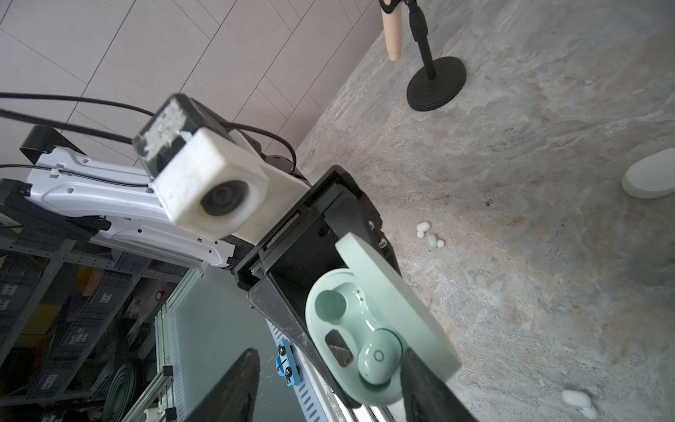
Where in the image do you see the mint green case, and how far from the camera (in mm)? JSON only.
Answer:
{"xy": [368, 329], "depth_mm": 109}

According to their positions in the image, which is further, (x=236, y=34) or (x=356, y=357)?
(x=236, y=34)

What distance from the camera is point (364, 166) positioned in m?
0.548

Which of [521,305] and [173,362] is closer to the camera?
[521,305]

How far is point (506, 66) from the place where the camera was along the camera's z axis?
0.428m

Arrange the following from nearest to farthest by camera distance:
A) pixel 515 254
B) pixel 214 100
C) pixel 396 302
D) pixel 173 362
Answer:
pixel 396 302 → pixel 515 254 → pixel 214 100 → pixel 173 362

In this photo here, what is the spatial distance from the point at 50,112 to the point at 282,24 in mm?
557

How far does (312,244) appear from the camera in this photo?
5.99 inches

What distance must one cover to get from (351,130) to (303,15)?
1.048 ft

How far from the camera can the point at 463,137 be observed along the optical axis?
43.1cm

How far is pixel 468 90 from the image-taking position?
457 mm

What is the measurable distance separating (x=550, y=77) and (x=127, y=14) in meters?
0.798

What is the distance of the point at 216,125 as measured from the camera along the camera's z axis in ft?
0.329

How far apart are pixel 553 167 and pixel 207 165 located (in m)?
0.450

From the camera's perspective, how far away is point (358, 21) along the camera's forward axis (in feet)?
2.303

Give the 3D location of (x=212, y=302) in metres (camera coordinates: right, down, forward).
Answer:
(-0.345, 0.222, 0.717)

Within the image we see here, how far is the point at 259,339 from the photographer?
1.813 feet

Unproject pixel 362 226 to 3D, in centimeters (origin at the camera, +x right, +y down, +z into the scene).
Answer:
(2.0, 0.1, 13.2)
